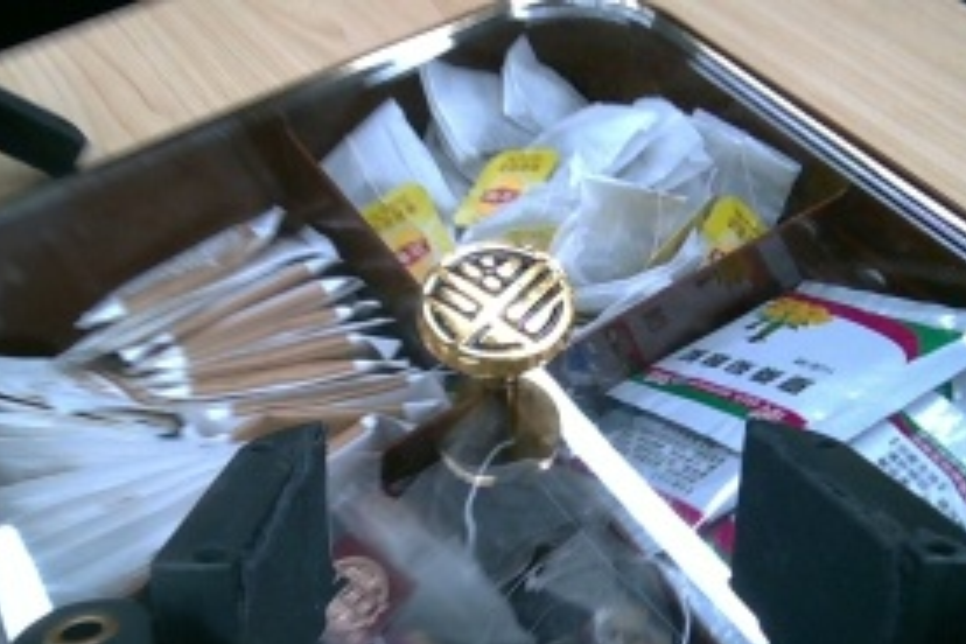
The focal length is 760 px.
- the gold knob at 498,313 grip opening: 0.031 metres
